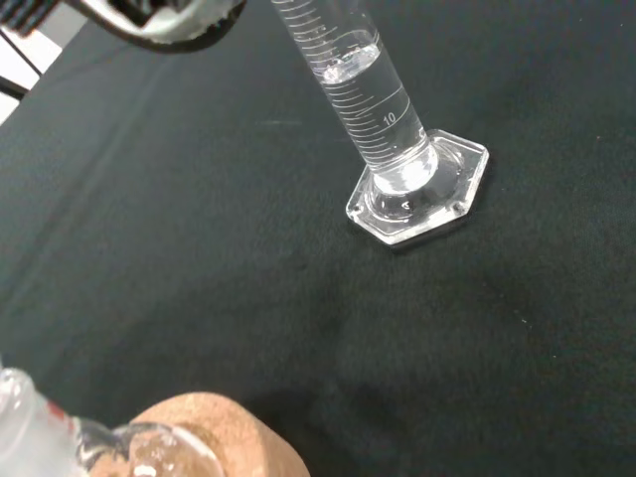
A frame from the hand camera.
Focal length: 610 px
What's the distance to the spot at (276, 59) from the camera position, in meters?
~0.411 meters
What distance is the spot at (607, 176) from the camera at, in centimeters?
~21.2 centimeters
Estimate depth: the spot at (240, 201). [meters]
~0.318 meters
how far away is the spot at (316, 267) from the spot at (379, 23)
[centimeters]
~18.9 centimeters
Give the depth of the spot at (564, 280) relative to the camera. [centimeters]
~19.4 centimeters
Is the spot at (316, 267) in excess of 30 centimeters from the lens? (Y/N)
N
